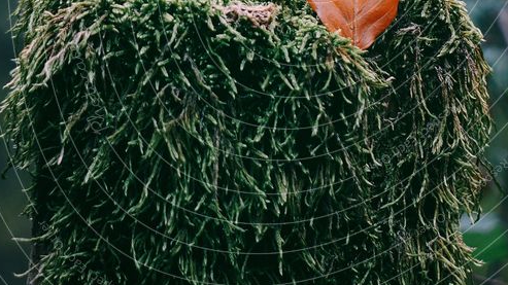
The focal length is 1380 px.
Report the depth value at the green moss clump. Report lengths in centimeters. 29.6 centimetres.
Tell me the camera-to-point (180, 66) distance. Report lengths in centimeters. 29.3 centimetres.
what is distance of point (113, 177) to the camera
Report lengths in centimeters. 29.6 centimetres.
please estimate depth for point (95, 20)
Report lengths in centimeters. 29.3 centimetres.
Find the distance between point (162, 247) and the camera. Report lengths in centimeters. 29.3 centimetres.
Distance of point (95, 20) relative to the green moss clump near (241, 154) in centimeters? 4.2 centimetres.
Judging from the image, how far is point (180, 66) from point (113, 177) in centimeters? 2.8 centimetres.
